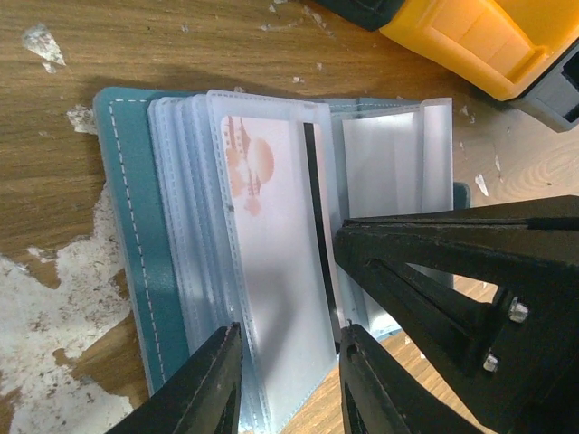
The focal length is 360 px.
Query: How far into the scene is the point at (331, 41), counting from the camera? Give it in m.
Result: Somewhere near 0.147 m.
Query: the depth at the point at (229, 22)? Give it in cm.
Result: I'd estimate 11.6 cm.
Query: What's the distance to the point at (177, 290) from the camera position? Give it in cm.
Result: Maybe 9.6 cm.
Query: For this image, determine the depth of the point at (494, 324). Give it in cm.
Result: It's roughly 11.1 cm from the lens.
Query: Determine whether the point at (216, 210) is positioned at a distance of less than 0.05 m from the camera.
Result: No.
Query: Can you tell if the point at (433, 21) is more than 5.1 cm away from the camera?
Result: Yes.
